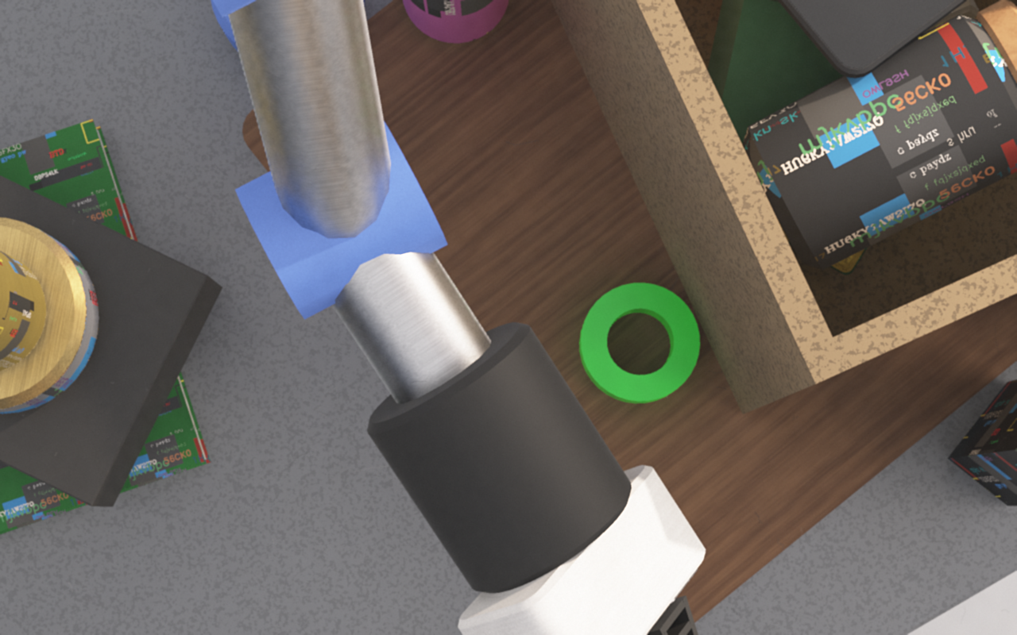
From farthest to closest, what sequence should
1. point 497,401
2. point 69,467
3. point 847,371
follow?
point 847,371 → point 69,467 → point 497,401

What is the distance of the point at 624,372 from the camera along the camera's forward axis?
0.911 metres

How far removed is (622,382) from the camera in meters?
0.910

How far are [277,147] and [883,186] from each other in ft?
0.845

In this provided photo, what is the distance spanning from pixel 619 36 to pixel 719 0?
0.165 m

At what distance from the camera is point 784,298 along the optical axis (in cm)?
71.2

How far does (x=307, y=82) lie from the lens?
0.605 metres

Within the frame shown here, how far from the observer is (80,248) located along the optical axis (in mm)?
870

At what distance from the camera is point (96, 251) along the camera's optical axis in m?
0.870

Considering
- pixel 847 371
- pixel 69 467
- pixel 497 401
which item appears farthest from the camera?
pixel 847 371

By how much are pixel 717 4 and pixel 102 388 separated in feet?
1.152

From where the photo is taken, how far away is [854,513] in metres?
0.924

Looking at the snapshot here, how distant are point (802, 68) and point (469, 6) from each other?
159mm

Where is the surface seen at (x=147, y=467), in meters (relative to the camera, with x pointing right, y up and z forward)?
(-0.171, -0.071, 0.908)

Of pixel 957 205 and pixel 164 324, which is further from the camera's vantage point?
pixel 957 205

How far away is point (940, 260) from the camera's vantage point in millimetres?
933

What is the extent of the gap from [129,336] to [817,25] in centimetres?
33.5

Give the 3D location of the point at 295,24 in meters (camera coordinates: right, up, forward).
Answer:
(-0.064, 0.089, 0.580)

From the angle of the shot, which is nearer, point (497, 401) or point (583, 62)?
point (497, 401)

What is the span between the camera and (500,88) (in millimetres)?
944

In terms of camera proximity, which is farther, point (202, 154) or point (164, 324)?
point (202, 154)

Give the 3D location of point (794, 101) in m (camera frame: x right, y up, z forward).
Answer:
(0.123, 0.093, 0.825)

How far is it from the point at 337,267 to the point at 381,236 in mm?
20
